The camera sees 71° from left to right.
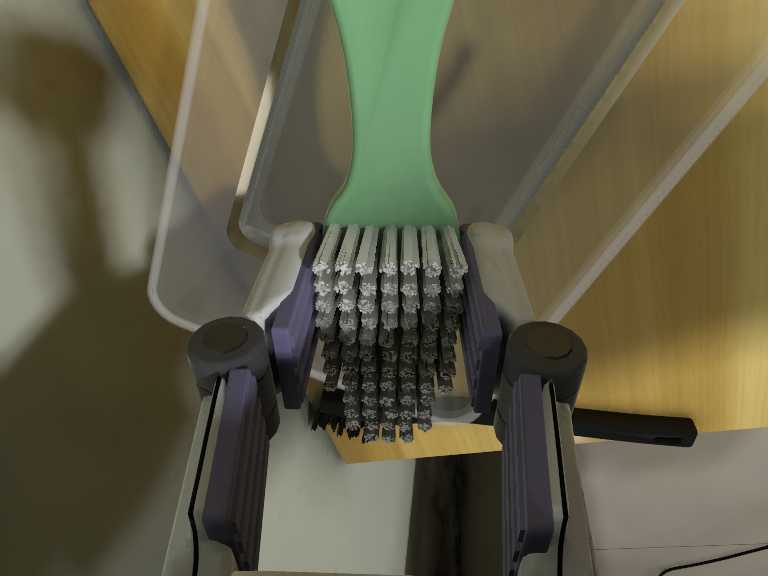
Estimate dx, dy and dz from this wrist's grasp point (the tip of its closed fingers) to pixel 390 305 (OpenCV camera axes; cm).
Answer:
(0.0, 0.3, -1.2)

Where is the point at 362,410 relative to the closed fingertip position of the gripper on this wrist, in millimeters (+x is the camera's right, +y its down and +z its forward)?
(-7, 33, 11)

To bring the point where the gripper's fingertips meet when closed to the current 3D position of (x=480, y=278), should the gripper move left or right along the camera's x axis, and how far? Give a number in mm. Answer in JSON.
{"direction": "right", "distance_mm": 20}

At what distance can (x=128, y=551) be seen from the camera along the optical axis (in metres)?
0.158

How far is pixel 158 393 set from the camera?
0.592 ft

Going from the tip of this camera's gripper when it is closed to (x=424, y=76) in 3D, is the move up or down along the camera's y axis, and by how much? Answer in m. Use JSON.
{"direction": "up", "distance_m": 0.045}

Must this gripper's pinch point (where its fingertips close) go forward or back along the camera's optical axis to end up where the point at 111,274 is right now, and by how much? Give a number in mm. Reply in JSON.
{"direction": "forward", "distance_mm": 34}

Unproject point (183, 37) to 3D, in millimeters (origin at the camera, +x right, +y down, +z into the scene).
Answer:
(-67, -83, 179)

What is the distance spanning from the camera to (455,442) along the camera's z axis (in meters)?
0.284

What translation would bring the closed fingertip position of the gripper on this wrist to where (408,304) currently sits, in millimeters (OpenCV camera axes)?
(4, 3, -12)

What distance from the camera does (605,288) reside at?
0.216m

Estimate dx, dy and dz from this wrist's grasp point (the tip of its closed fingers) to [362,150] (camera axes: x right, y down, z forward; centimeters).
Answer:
(-0.6, -3.2, -1.5)

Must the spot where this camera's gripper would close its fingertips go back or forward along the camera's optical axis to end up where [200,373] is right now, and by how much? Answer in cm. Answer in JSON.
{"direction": "back", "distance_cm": 3.7}

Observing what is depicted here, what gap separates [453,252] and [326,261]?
0.029 metres

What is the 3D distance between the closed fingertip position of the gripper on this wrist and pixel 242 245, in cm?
9.0

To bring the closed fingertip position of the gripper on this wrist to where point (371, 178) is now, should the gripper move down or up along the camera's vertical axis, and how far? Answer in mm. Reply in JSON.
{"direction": "up", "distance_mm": 27}

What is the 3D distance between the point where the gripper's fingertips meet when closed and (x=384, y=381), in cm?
2.4

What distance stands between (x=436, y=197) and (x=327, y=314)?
38mm

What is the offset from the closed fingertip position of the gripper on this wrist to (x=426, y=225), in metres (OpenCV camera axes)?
(0.009, -0.016, -0.004)

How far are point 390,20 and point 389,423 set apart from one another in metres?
0.100
